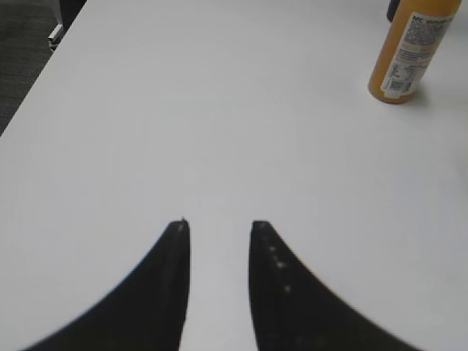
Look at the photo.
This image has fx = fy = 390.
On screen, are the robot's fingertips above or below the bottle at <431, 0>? below
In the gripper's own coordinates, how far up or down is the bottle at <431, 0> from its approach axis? 69 millimeters up
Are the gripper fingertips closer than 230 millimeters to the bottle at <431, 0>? no
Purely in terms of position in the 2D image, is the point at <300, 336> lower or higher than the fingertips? lower
